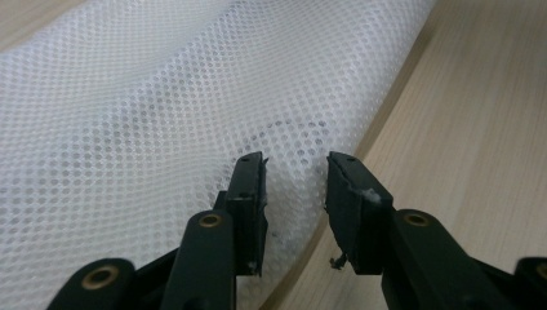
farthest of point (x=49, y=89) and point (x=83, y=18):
Point (x=83, y=18).
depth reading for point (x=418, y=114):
6 inches.
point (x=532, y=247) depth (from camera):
5 inches.
